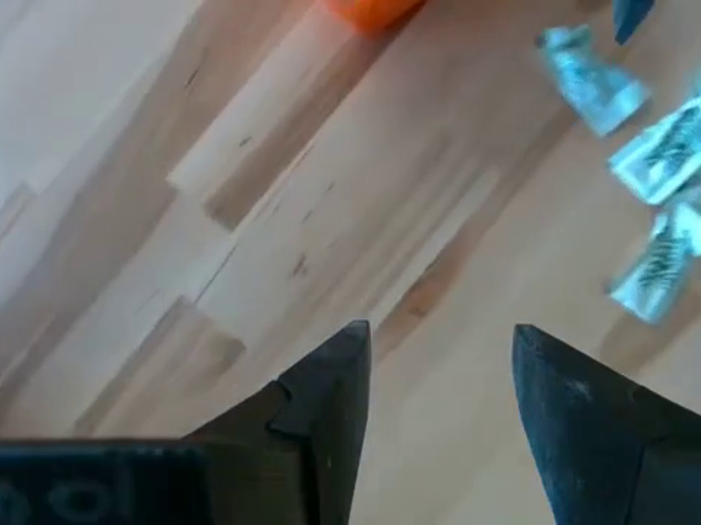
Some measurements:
Operator: How far should the hand move laterally to line up with the orange-yellow cup at (370, 22)? Use cm. A rough figure will do. Leave out the unit. Count right as positive.
Robot: -3
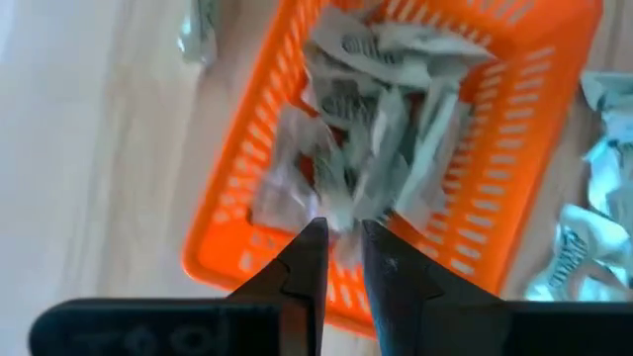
Operator: How far should the hand move laterally to line up with the orange tray at (535, 31)? Use cm. A rough figure will do. Leave out the unit. Positive means right.
Robot: 9
